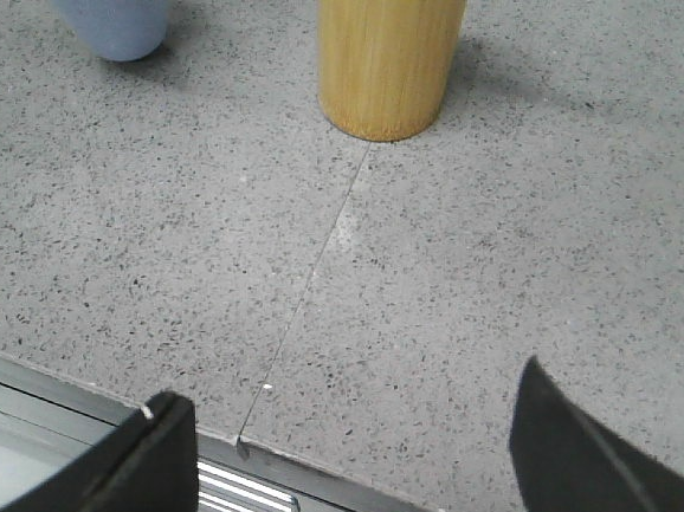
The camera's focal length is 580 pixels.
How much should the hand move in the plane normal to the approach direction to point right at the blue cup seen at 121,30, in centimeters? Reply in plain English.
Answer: The sideways and vertical offset from the gripper's axis to the blue cup seen at 121,30 is 13.5 centimeters to the left and 8.2 centimeters up.
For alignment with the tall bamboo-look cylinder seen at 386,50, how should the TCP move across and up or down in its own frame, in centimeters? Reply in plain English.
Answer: Aligning the claw with the tall bamboo-look cylinder seen at 386,50 in gripper coordinates takes 2.0 centimeters to the right and 7.1 centimeters up.
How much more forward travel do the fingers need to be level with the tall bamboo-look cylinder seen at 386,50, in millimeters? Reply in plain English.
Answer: Projected onto the approach axis, the distance from the fingertips to the tall bamboo-look cylinder seen at 386,50 comes to 226 millimeters.
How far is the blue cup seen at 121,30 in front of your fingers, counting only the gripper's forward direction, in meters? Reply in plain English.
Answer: To be level with the blue cup seen at 121,30, the gripper must still advance 0.280 meters.
